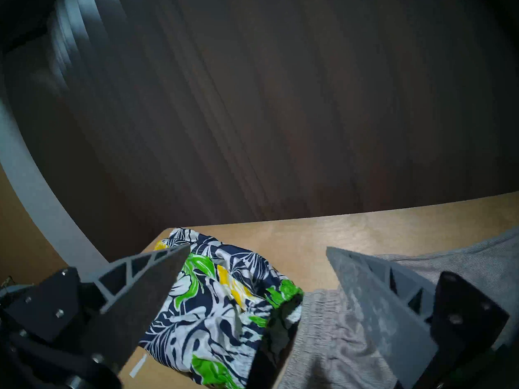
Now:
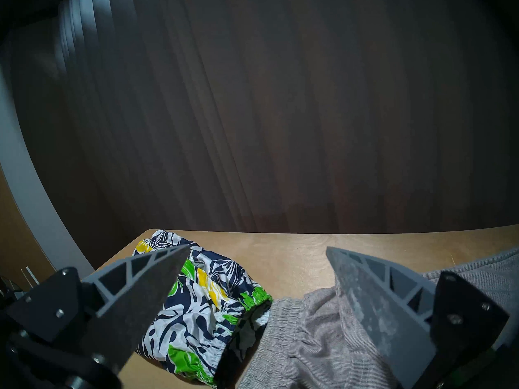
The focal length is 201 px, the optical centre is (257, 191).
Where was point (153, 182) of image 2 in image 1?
[169, 182]
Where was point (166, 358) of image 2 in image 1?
[190, 369]
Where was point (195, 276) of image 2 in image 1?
[215, 274]
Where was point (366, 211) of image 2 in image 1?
[391, 185]
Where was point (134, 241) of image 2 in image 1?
[154, 242]
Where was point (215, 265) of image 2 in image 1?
[235, 260]
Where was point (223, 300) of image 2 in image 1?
[247, 300]
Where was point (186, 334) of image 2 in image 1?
[210, 341]
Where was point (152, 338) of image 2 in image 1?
[173, 348]
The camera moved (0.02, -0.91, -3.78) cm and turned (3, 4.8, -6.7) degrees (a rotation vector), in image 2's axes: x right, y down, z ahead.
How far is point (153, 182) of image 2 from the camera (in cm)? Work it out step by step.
In image 1: (169, 182)
Lens distortion: small
Without the rotation = (169, 182) rotated by (-3, -4.8, 6.7) degrees = (150, 181)
Shift in x = 150 - 153 = -3 px, too small to triangulate
Depth ≈ 145.2 cm
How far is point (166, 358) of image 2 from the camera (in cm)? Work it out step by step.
In image 1: (190, 369)
Lens distortion: too large to triangulate
Depth ≈ 20.6 cm
